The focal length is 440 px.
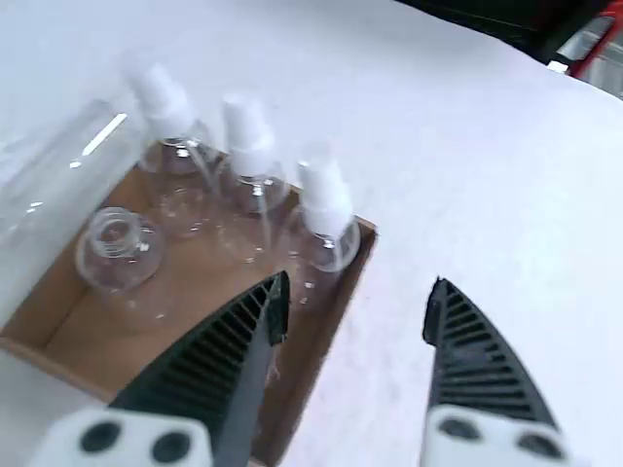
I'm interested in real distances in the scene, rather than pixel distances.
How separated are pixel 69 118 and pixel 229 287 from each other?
187 mm

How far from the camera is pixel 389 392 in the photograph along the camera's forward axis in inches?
11.47

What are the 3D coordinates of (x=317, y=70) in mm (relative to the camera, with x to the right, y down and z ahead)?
(-2, -153, 413)

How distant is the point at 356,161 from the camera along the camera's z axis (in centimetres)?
37.4

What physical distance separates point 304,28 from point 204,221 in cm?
23.5

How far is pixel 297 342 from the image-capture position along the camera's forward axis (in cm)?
29.5

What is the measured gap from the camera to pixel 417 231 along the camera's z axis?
35.2 centimetres

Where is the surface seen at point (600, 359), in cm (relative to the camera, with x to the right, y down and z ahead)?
(20.9, 9.4, 32.9)

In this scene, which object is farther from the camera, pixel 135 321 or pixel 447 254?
pixel 447 254

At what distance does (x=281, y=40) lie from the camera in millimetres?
421

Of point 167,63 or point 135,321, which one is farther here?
point 167,63

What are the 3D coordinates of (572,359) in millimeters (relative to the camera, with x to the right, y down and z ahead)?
(186, 93, 325)

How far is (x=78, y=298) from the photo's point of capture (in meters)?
0.283

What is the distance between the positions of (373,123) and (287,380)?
0.235 metres

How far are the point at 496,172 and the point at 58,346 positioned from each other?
36.5 centimetres

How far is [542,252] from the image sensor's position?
14.32 inches

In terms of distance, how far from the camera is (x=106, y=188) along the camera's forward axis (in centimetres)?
32.2

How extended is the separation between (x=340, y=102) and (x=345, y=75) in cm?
3.4

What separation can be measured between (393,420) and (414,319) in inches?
2.78

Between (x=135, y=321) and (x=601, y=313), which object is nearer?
(x=135, y=321)

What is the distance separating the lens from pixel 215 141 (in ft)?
1.169
